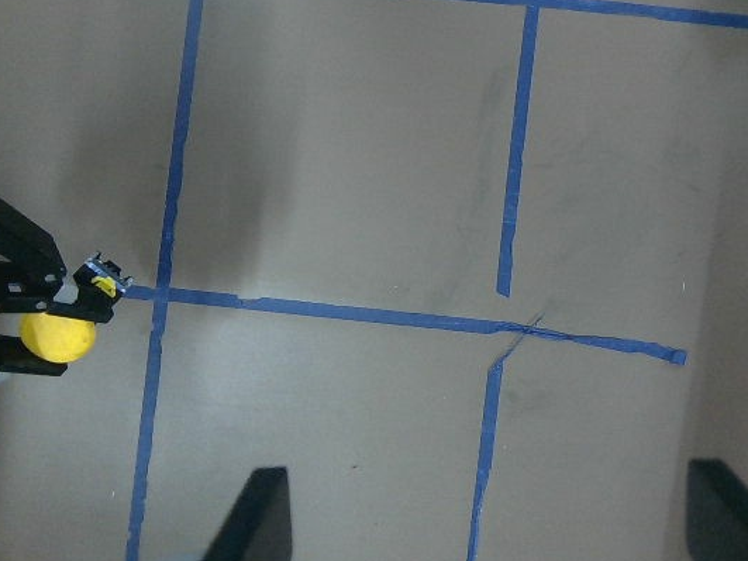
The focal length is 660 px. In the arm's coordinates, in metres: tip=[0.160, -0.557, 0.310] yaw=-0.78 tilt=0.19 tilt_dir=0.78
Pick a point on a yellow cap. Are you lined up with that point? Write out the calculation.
Yellow cap: at (55, 338)
Where the gripper would land: (453, 354)
Error right in the image: about -0.220 m
Error up in the image: about 0.024 m
Image right, in the arm's axes = (cos(yaw), sin(yaw)) = (cos(-0.78), sin(-0.78)) = (0.711, -0.703)
Image up, in the arm's axes = (-sin(yaw), cos(yaw)) = (0.703, 0.711)
Move = error right * image right + error up * image up = -0.220 * (0.711, -0.703) + 0.024 * (0.703, 0.711) = (-0.140, 0.172) m
Goal = tip + move = (0.160, -0.557) + (-0.140, 0.172) = (0.020, -0.385) m
Length of the move = sqrt((-0.140)^2 + 0.172^2) = 0.222 m
Lined up (within 0.02 m)? 0.222 >= 0.02, so no
